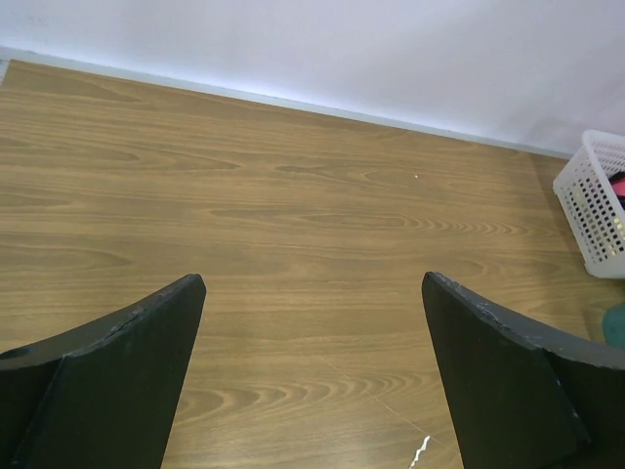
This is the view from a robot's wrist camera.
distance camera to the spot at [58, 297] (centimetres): 36.5
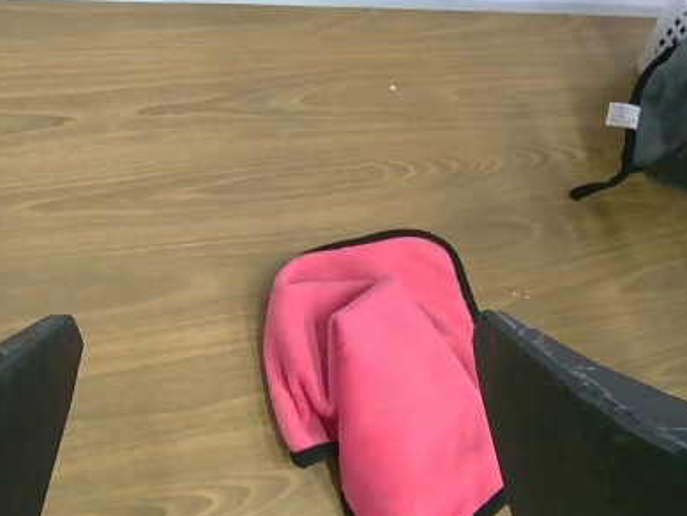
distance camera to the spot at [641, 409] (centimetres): 9.4
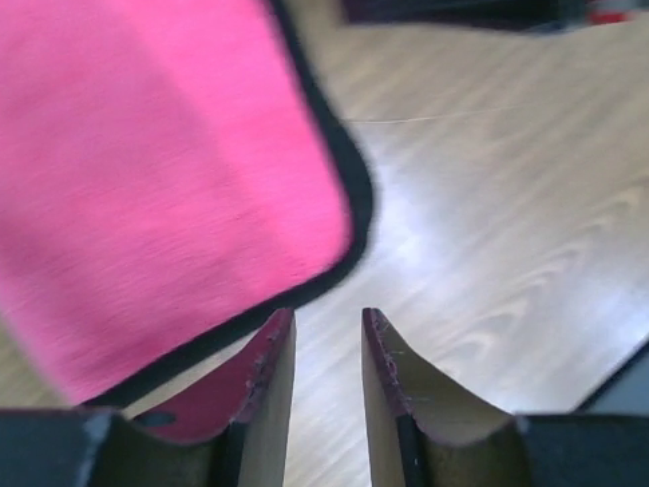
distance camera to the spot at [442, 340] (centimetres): 24.1
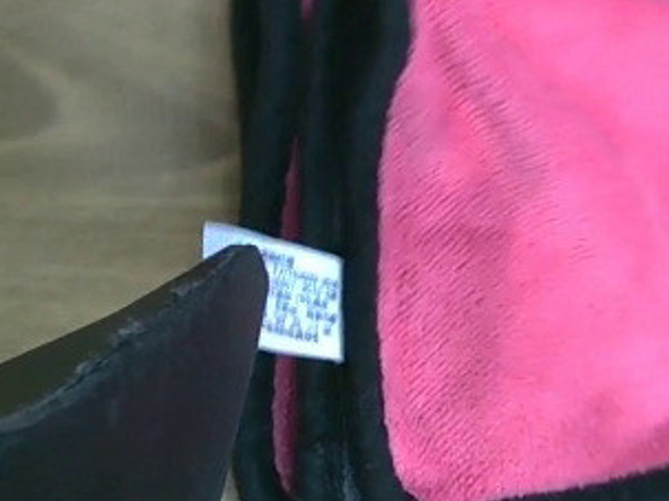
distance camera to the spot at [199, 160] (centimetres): 19.1
